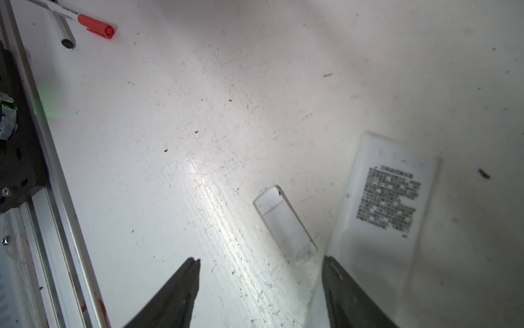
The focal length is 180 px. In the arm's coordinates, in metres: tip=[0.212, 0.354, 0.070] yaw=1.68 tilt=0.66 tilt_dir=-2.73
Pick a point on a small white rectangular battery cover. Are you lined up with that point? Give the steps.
Small white rectangular battery cover: pixel (284, 224)
Where the gripper would land if it went straight down: (275, 238)
Error right in the image ≈ 0.008 m
Error up in the image ≈ 0.010 m
Image right, in the arm's axes = (cos(yaw), sin(yaw)) = (cos(1.68), sin(1.68)) = (-0.109, 0.994)
Image up, in the arm's axes = (-sin(yaw), cos(yaw)) = (-0.994, -0.109)
Move = error right × image right + error up × image up = 0.008 × (-0.109, 0.994) + 0.010 × (-0.994, -0.109) = (-0.011, 0.007) m
Goal = tip + move = (0.212, 0.354) + (-0.011, 0.007) = (0.201, 0.361) m
Distance to move = √((-0.011)² + 0.007²) = 0.013 m
Lined up (within 0.02 m)? 0.013 < 0.02, so yes
